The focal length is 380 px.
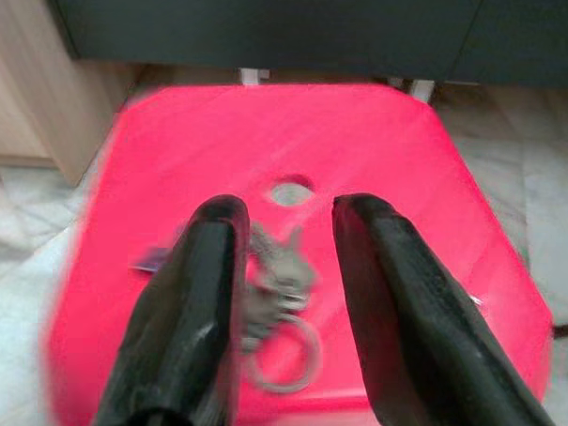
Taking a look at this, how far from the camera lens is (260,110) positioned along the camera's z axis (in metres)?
0.307

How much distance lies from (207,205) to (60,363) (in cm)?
14.6

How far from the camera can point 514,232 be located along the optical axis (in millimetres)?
805

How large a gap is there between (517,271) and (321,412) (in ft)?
0.487

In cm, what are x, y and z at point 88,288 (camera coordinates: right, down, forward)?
(-10.3, 4.0, 19.7)

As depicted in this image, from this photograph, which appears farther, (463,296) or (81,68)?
(81,68)

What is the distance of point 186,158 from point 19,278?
608 mm

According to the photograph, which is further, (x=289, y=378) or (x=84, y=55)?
(x=84, y=55)

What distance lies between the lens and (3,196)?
810 millimetres

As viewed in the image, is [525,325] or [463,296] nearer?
[463,296]

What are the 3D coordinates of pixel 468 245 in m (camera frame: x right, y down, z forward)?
(0.112, 0.020, 0.231)

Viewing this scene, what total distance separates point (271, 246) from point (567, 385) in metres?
0.656

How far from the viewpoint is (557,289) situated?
720 millimetres

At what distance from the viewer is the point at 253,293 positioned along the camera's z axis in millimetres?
173

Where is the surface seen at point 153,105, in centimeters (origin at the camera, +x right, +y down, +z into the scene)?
(-10.7, -8.8, 30.8)

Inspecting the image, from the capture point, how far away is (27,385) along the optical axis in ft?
1.849

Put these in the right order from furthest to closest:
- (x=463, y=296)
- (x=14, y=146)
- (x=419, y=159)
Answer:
(x=14, y=146) → (x=419, y=159) → (x=463, y=296)

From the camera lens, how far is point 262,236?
0.196 metres

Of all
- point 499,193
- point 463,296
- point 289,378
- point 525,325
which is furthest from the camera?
point 499,193

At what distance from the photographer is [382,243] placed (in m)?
0.069

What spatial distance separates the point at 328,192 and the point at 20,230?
0.757 metres

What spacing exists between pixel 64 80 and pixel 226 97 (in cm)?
61.7

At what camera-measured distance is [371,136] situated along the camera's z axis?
0.968 ft
